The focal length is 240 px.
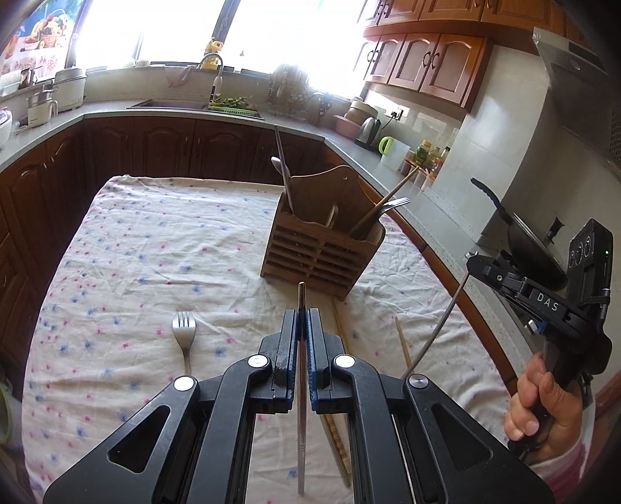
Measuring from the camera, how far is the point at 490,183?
65.3 cm

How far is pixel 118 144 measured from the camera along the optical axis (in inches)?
36.11

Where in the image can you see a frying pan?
(520, 237)

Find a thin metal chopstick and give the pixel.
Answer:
(300,348)

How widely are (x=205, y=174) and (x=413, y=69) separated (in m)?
1.304

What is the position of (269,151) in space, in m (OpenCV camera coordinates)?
(-0.161, -0.569, 1.224)

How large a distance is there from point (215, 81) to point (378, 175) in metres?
1.194

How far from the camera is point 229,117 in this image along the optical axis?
1.036 m

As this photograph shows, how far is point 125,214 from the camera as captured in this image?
362mm

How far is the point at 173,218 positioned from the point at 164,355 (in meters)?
0.268

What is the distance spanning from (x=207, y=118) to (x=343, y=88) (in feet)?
4.202

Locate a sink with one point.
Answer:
[171, 104]

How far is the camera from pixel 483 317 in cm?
41.8

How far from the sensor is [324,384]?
0.231 feet

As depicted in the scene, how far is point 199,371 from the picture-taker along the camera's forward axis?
22.2 cm

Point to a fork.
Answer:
(184, 333)

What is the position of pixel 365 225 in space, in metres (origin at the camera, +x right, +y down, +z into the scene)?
(0.099, -0.044, 0.347)

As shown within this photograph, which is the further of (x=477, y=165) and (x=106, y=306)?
(x=477, y=165)

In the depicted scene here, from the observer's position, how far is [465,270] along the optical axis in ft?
1.620

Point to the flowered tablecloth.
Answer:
[162, 247]

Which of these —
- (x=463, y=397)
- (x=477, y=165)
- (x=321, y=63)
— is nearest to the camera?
(x=463, y=397)

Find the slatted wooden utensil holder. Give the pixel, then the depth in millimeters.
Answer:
(322,251), 327 millimeters

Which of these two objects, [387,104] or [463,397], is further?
[387,104]
